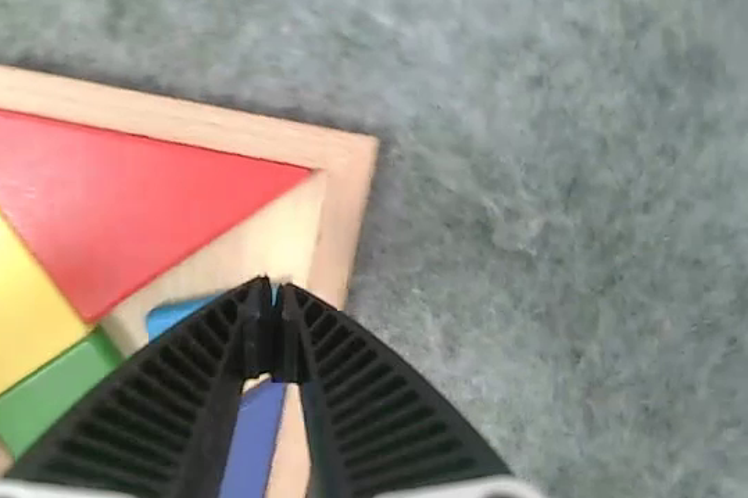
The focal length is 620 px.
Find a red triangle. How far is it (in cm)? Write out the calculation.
Position in the image: (107, 205)
Edges: (80, 315), (116, 131)
Size in the image = √((116 - 80)² + (315 - 131)²) = 187 px
Physical size ≈ 4.7 cm
Distance = focal length · physical size / size in the image = 620 · 4.7 / 187 = 15.6 cm
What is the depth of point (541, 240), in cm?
16.6
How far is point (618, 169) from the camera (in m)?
0.16
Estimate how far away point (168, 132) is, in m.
0.15
